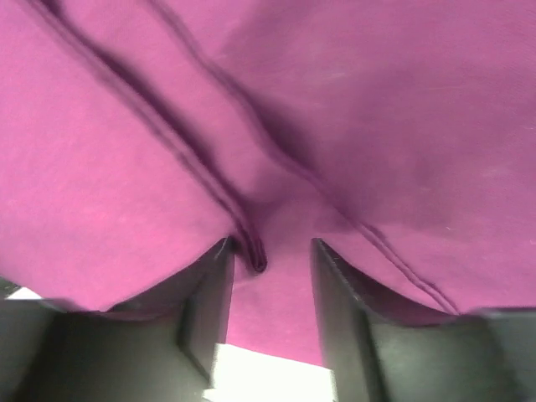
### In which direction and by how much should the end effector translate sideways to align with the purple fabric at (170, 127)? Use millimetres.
Left: 47 mm

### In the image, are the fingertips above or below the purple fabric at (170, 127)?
Below

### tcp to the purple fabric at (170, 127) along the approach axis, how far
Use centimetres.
Approximately 4.4 cm

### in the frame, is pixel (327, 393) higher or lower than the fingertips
Lower

